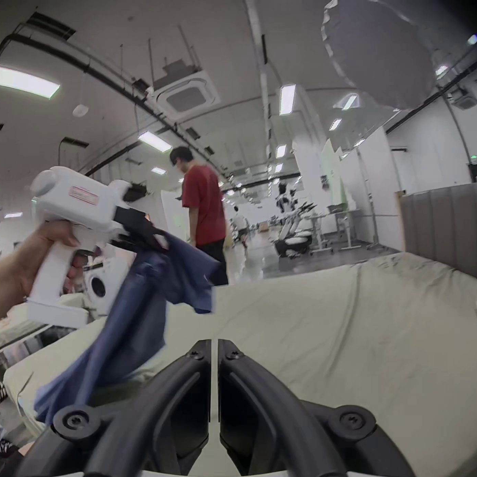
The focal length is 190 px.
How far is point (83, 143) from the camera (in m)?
5.06
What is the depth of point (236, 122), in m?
6.46
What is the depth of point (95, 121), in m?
4.26
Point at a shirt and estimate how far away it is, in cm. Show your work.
Location: (201, 192)
Edges: (194, 165), (210, 243)
Size in pixels = √((210 - 194)² + (243 - 165)²) = 80 px
Real size ≈ 67.6 cm
Depth = focal length × real size / size in pixels = 190 × 67.6 / 80 = 160.5 cm
